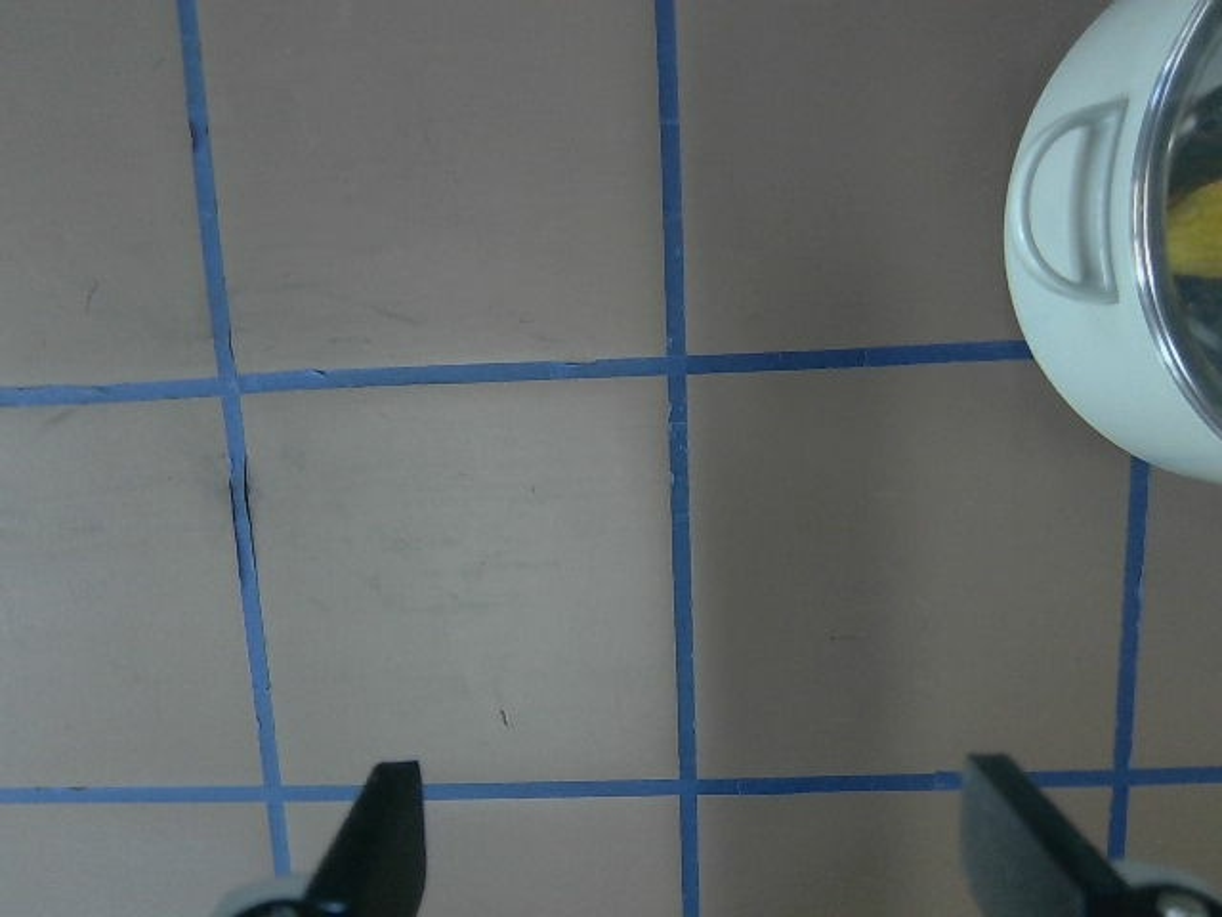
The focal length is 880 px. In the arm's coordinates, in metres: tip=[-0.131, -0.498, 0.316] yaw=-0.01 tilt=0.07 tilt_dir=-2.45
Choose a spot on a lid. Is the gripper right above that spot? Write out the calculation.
Lid: pixel (1194, 230)
Going straight down, the gripper lands at: (670, 480)
Error right in the picture ≈ 0.215 m
Error up in the picture ≈ 0.119 m
Picture right, in the arm's axes = (cos(yaw), sin(yaw)) = (cos(-0.01), sin(-0.01)) = (1.000, -0.010)
Picture up, in the arm's axes = (-sin(yaw), cos(yaw)) = (0.010, 1.000)
Move = error right * picture right + error up * picture up = 0.215 * (1.000, -0.010) + 0.119 * (0.010, 1.000) = (0.216, 0.117) m
Goal = tip + move = (-0.131, -0.498) + (0.216, 0.117) = (0.085, -0.381) m
Length of the move = sqrt(0.216^2 + 0.117^2) = 0.246 m
Lined up (within 0.02 m)? 0.246 >= 0.02, so no
